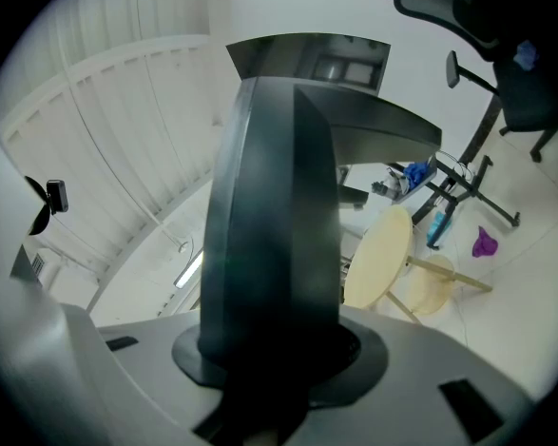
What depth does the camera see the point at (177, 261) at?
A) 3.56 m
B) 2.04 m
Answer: B) 2.04 m
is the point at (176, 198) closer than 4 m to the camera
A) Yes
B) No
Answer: A) Yes
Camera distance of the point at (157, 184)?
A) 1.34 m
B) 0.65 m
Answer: A) 1.34 m
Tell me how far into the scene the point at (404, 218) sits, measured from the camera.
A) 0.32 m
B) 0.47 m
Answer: B) 0.47 m
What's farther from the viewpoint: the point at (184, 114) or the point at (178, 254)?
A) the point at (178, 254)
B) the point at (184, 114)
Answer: A) the point at (178, 254)
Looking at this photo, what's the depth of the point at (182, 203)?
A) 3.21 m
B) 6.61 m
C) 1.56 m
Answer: C) 1.56 m
